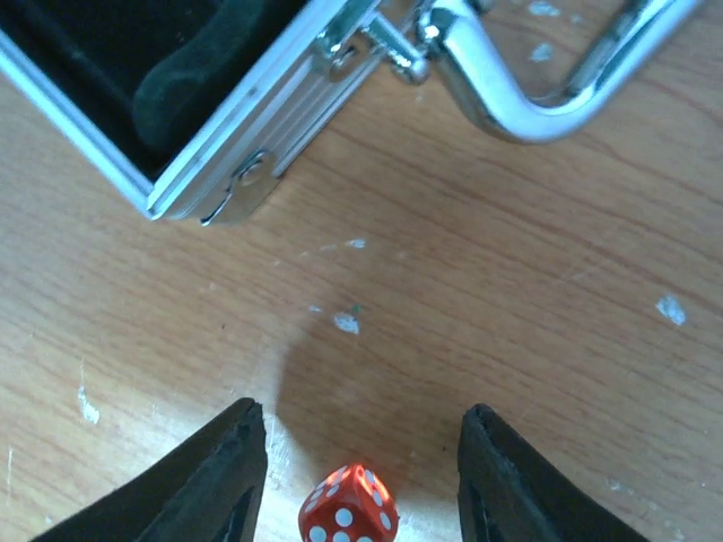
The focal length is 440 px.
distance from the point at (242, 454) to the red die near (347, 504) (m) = 0.024
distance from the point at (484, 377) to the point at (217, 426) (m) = 0.056
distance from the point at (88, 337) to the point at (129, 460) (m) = 0.033
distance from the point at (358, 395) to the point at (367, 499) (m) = 0.022
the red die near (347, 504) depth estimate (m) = 0.087
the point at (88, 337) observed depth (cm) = 11.3
